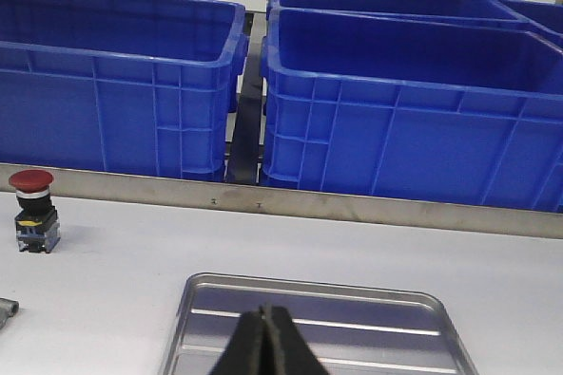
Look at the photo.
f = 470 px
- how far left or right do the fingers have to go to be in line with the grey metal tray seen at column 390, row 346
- Around 10.6 centimeters right.
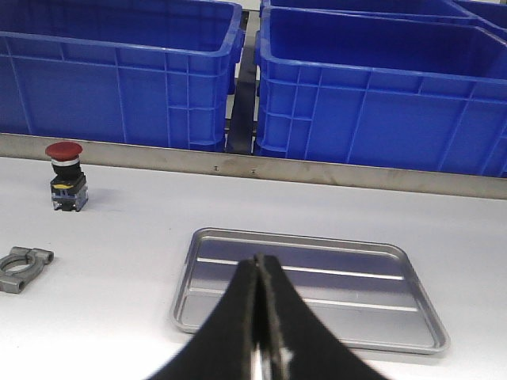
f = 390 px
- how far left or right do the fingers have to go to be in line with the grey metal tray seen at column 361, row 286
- Around 10.6 centimeters right.
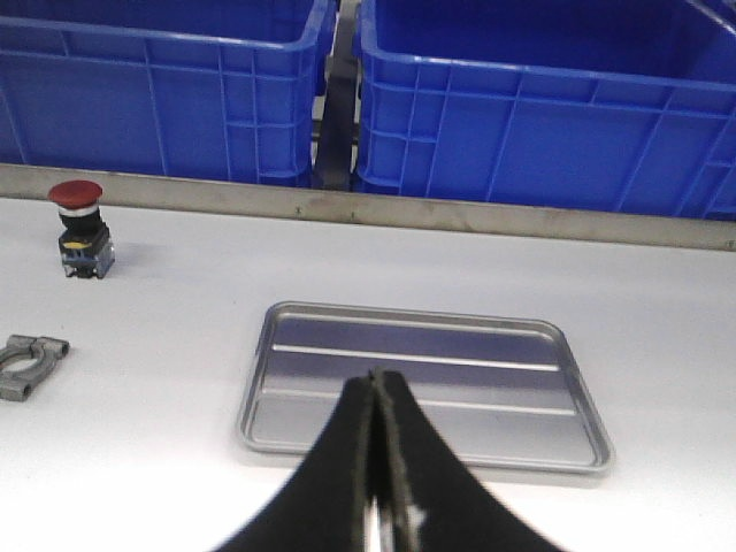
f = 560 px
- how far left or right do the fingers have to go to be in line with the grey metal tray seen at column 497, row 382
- Around 9.2 centimeters right.
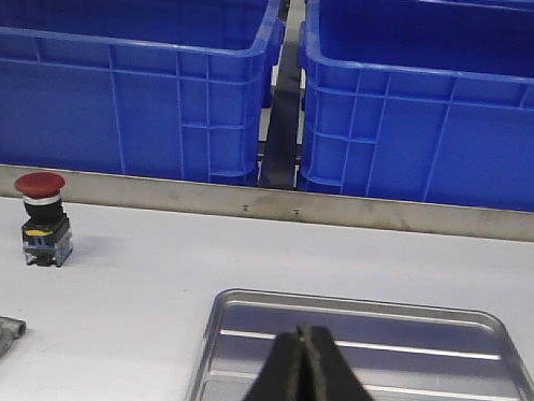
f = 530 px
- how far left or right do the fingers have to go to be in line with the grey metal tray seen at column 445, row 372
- Around 10.6 centimeters right.
